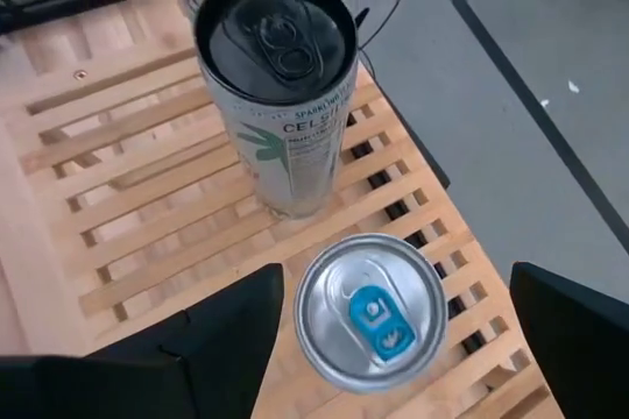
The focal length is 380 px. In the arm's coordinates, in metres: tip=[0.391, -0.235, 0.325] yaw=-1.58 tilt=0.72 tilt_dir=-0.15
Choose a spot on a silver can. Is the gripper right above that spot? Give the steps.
Silver can: pixel (369, 313)
Going straight down, the gripper lands at: (389, 287)
Offset right in the image ≈ -0.007 m
Offset up in the image ≈ -0.009 m
Image right, in the arm's axes = (cos(yaw), sin(yaw)) = (cos(-1.58), sin(-1.58)) = (-0.009, -1.000)
Image up, in the arm's axes = (-sin(yaw), cos(yaw)) = (1.000, -0.009)
Move = offset right × image right + offset up × image up = -0.007 × (-0.009, -1.000) + (-0.009) × (1.000, -0.009) = (-0.009, 0.007) m
New position = tip + move = (0.391, -0.235) + (-0.009, 0.007) = (0.382, -0.228) m
Length of the move = √((-0.009)² + 0.007²) = 0.011 m
Lined up (within 0.02 m)? 0.011 < 0.02, so yes
